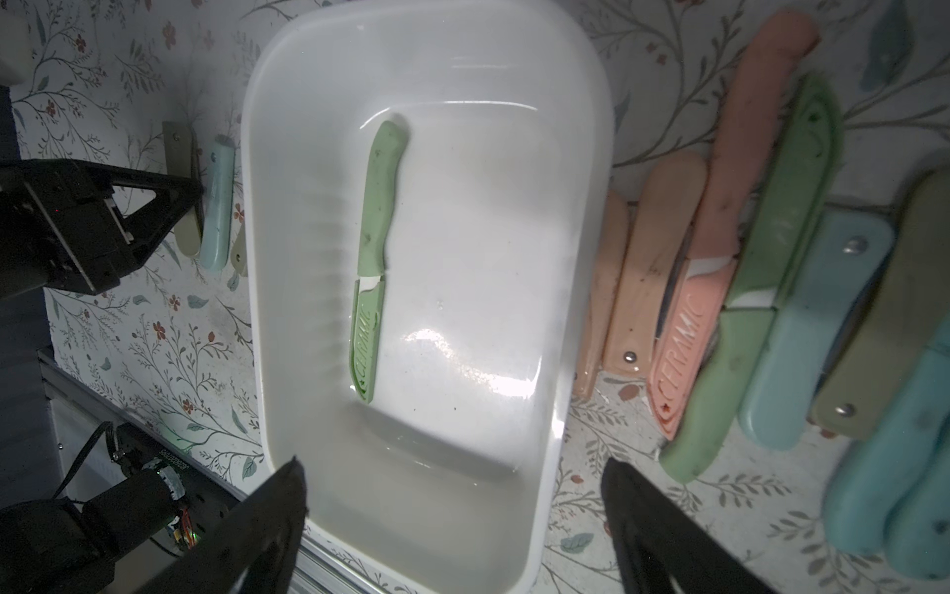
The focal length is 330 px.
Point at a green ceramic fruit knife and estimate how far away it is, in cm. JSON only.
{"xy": [391, 139], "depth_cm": 19.4}
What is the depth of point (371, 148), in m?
0.20
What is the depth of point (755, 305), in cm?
14.3
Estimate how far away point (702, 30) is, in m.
0.14
